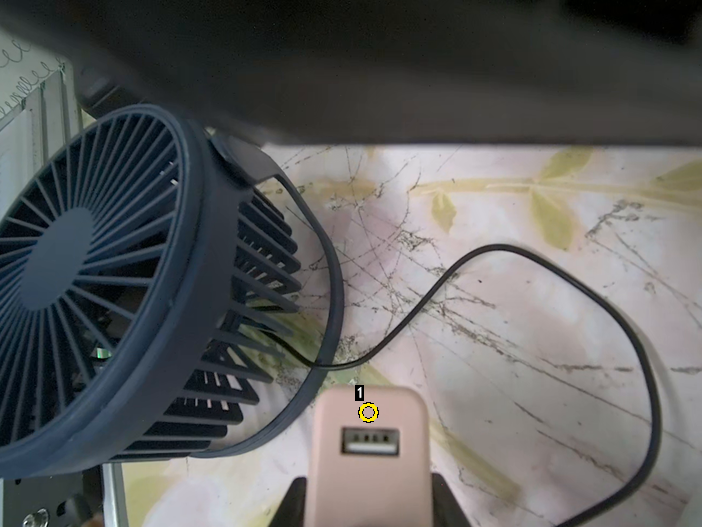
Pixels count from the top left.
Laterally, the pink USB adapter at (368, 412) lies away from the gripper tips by 1 millimeter to the right.
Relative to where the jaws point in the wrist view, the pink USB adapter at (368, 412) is 28 millimeters up.
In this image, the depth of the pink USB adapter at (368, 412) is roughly 80 millimeters.
